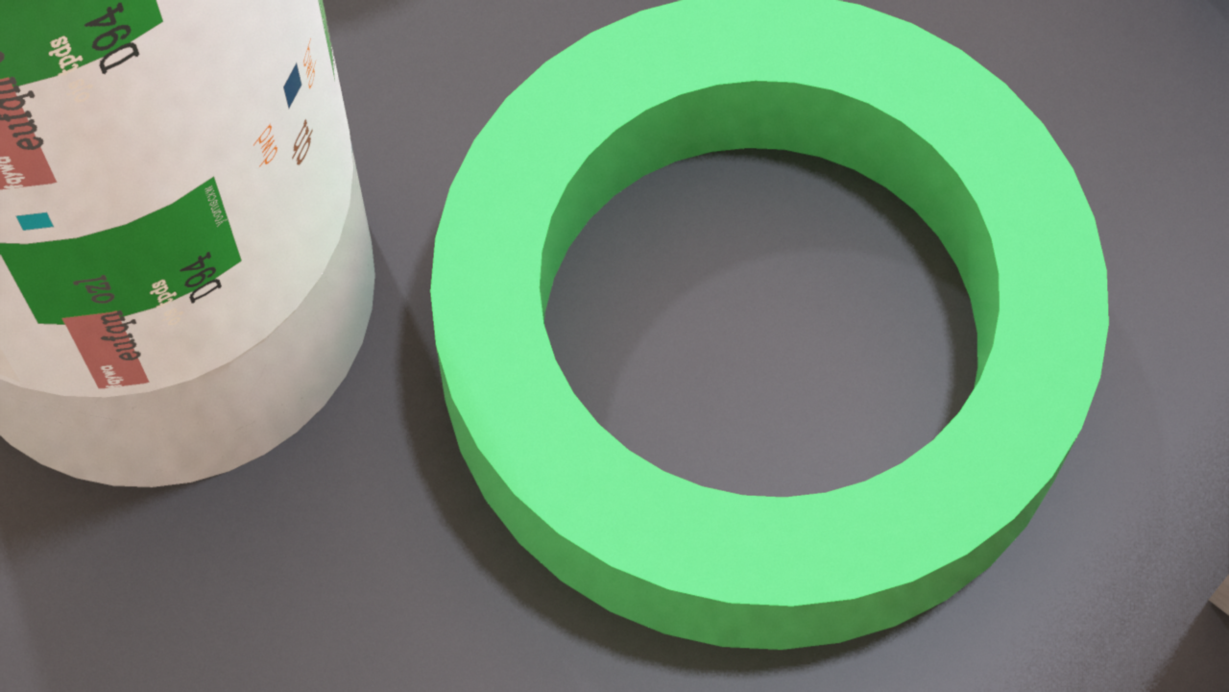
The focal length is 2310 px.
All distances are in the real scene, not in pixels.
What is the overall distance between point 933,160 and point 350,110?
107 mm

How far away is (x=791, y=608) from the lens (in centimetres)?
35.9

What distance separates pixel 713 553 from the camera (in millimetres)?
361

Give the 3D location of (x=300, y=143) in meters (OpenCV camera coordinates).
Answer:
(-0.045, -0.029, 0.329)

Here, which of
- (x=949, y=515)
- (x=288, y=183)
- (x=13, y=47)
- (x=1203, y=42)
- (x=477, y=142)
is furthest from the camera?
(x=1203, y=42)

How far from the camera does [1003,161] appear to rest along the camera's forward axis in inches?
15.34

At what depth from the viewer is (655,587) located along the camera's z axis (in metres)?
0.361

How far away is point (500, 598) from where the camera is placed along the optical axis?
1.258 ft

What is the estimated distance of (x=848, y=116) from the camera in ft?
1.315

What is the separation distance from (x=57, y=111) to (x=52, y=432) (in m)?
0.106

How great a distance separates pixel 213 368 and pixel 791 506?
0.305 feet

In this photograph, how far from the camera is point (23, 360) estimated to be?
1.128 ft

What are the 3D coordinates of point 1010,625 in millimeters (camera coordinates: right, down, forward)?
(66, 46, 382)

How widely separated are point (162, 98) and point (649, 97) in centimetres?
12.5

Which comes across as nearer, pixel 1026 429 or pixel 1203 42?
pixel 1026 429

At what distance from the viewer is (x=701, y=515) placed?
1.194 ft

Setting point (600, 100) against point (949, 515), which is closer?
point (949, 515)

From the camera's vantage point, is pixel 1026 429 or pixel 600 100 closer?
pixel 1026 429

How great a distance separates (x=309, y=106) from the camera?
32.7cm

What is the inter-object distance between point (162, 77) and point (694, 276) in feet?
0.472

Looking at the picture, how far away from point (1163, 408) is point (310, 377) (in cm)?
14.6

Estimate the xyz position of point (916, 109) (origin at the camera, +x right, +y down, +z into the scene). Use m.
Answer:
(0.052, -0.040, 0.394)

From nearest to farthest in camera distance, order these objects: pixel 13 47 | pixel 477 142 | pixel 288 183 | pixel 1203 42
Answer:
pixel 13 47
pixel 288 183
pixel 477 142
pixel 1203 42
